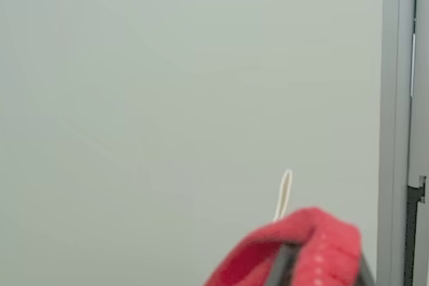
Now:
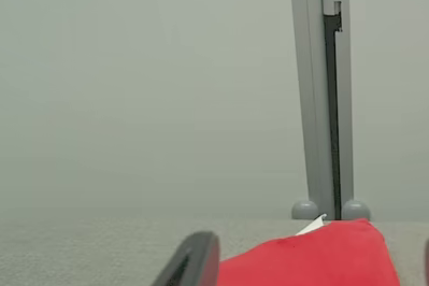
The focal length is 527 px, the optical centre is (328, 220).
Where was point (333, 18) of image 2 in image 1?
[417, 191]
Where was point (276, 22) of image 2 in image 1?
[362, 189]
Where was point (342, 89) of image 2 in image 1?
[419, 256]
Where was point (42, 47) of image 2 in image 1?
[143, 187]
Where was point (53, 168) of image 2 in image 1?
out of view
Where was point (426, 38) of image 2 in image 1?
out of view
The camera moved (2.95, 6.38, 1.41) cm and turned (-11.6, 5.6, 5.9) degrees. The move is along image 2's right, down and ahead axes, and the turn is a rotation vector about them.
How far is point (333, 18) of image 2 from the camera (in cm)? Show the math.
Same point in image 1: (417, 191)
Lens distortion: small
Without the rotation = (417, 191) rotated by (11.6, -5.6, -5.9) degrees = (358, 76)
Parallax in y = 76 - 18 = 58 px
Pixels from centre = 76 - 220 = -144 px
Depth = (focal length * move down - pixels from centre * move ahead) / parallax = (527 * 6.38 - (-144) * 1.41) / 58 = (3362.26 - (-203.04)) / 58 = 3565.3 / 58 = 61.5 cm
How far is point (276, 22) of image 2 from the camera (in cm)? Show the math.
Same point in image 1: (362, 189)
Lens distortion: small
Without the rotation = (362, 189) rotated by (11.6, -5.6, -5.9) degrees = (302, 79)
Parallax in y = 79 - 22 = 57 px
Pixels from centre = 79 - 220 = -141 px
Depth = (focal length * move down - pixels from centre * move ahead) / parallax = (527 * 6.38 - (-141) * 1.41) / 57 = (3362.26 - (-198.81)) / 57 = 3561.07 / 57 = 62.5 cm
